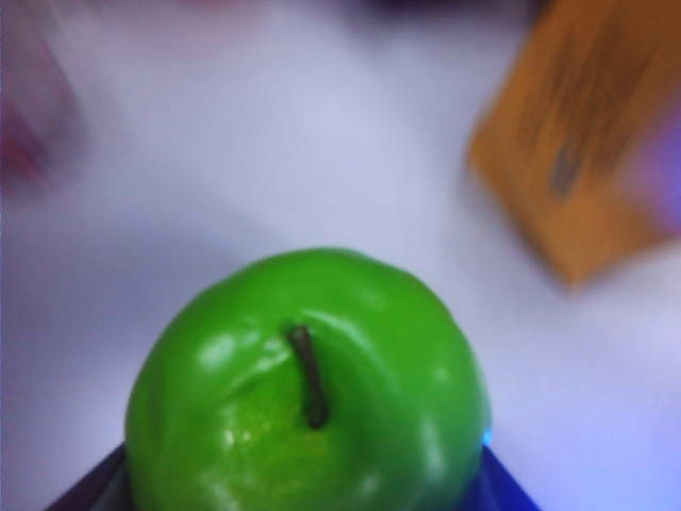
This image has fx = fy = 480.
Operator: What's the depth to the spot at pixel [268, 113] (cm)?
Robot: roughly 29.3 centimetres
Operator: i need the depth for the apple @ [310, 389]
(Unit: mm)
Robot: roughly 86 millimetres
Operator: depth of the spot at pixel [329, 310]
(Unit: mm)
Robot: roughly 89 millimetres
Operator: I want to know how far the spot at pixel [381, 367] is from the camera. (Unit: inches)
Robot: roughly 3.3 inches
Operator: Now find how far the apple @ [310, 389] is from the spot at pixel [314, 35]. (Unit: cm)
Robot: roughly 28.8 centimetres
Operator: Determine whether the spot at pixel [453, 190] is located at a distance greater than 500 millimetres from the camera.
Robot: no
